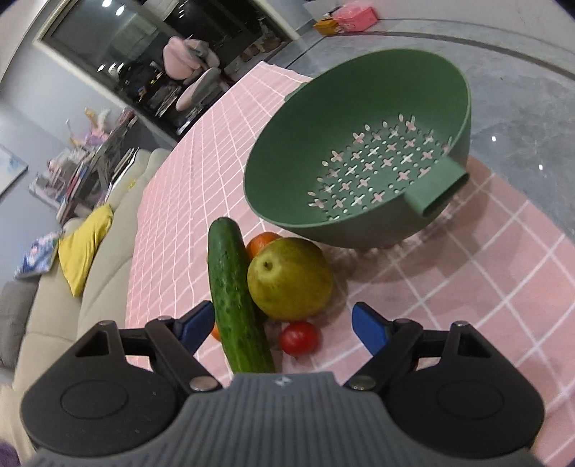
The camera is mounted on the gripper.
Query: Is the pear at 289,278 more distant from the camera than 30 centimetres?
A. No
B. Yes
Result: A.
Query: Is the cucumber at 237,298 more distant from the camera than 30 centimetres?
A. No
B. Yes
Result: A.
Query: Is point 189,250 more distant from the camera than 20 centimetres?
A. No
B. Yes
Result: B.
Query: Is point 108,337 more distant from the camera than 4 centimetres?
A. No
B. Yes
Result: B.
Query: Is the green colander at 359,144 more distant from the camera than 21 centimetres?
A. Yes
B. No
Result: A.
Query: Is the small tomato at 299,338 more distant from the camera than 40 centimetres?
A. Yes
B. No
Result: B.
